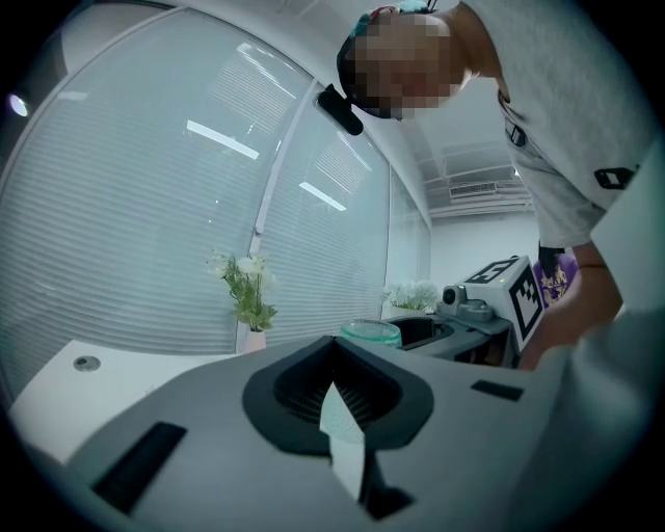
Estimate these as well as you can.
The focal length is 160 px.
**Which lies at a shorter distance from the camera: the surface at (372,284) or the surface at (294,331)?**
the surface at (294,331)

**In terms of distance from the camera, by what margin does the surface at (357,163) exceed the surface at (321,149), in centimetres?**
approx. 25 cm

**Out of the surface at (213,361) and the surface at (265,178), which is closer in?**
the surface at (213,361)

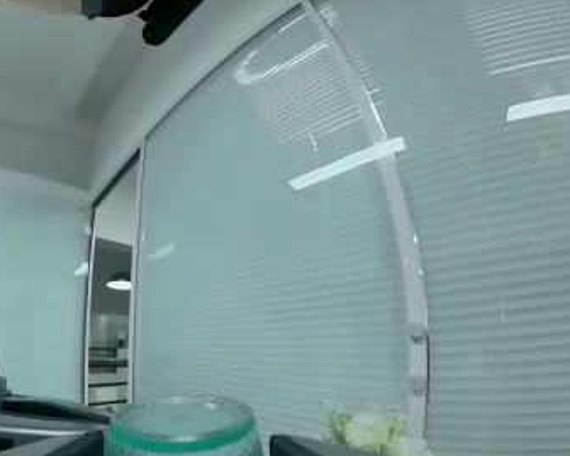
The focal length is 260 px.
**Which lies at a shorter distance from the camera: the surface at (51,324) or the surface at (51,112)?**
the surface at (51,324)

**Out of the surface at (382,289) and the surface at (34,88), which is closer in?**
the surface at (382,289)

